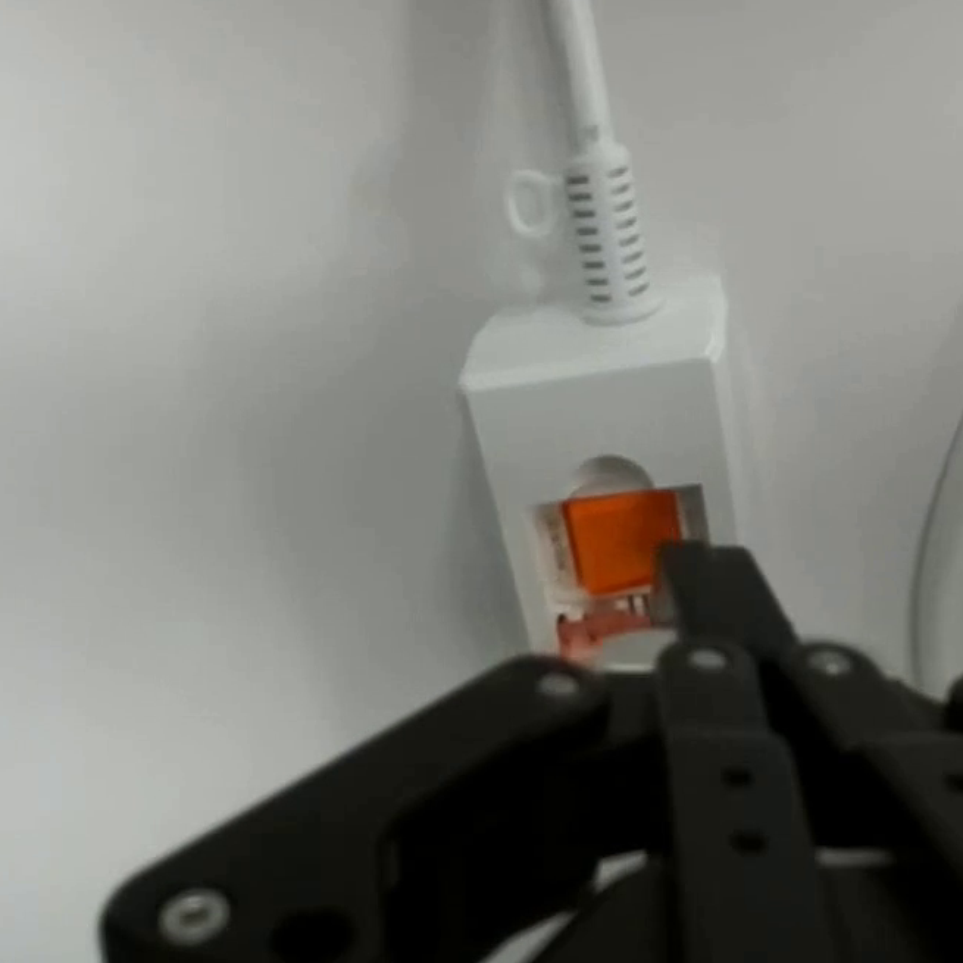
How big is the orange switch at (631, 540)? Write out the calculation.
Actual size ≈ 2.0 cm
Edges: (572, 548), (679, 535)
Size in the image = sqrt((679 - 572)^2 + (548 - 535)^2) = 108 px
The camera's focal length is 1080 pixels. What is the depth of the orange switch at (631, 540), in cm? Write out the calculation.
Depth = focal length * actual size / size in the image = 1080 * 2.0 / 108 = 20.0 cm
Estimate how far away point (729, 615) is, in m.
0.142
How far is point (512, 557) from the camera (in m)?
0.208
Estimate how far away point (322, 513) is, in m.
0.258
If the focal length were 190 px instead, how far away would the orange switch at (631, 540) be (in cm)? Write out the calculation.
Depth = focal length * actual size / size in the image = 190 * 2.0 / 108 = 3.5 cm
